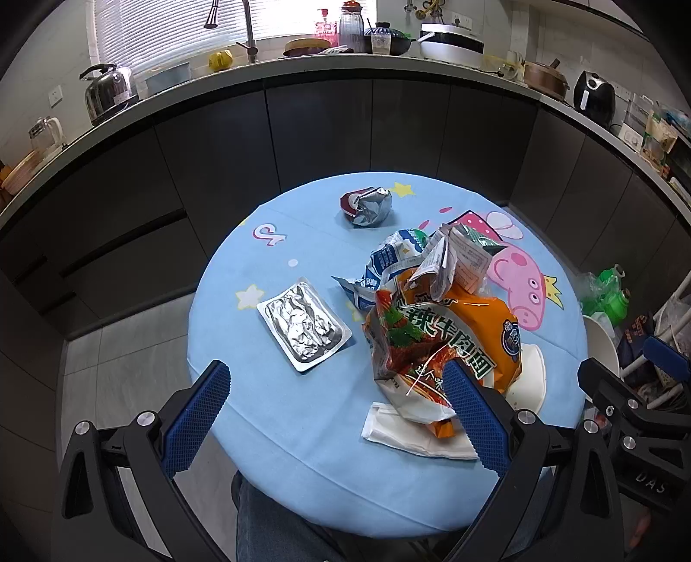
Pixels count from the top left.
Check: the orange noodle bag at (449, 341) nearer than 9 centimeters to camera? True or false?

False.

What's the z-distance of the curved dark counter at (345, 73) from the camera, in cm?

60.8 centimeters.

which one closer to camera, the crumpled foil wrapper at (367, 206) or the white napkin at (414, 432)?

The white napkin.

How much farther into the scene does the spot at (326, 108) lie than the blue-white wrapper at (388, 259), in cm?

40.8 centimeters.

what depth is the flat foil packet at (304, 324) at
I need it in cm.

28.0 centimeters.

